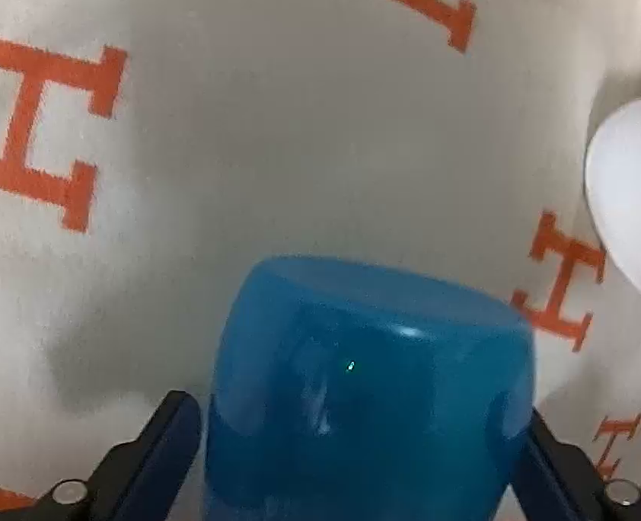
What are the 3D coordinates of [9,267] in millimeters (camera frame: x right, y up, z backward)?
(-81, -1, -102)

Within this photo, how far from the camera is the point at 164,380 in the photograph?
122 millimetres

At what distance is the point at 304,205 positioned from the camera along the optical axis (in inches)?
4.81

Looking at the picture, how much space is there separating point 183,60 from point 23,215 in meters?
0.06

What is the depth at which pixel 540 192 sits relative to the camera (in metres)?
0.14

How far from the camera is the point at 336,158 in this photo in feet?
0.40

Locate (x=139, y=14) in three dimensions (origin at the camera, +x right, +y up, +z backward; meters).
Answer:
(-0.045, 0.060, -0.098)

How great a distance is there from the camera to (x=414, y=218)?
0.13 meters

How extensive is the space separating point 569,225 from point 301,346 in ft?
0.40

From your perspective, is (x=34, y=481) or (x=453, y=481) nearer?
(x=453, y=481)

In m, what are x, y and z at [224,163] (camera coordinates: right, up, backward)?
(-0.024, 0.024, -0.114)

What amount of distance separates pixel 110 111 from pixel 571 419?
21.0 centimetres

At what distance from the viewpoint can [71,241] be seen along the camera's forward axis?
10.6 cm

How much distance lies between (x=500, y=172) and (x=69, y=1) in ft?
0.44

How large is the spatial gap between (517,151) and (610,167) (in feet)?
0.12

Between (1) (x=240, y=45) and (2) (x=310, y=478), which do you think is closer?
(2) (x=310, y=478)

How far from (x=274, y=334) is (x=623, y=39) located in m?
0.17

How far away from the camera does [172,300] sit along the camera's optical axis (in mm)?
118

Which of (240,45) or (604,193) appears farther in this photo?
(604,193)

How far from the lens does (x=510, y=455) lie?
0.285 ft

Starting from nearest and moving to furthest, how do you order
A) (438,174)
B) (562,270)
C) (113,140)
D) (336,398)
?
1. (336,398)
2. (113,140)
3. (438,174)
4. (562,270)

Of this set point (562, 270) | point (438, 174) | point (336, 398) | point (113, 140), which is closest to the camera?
point (336, 398)

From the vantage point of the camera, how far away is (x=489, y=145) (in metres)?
0.14
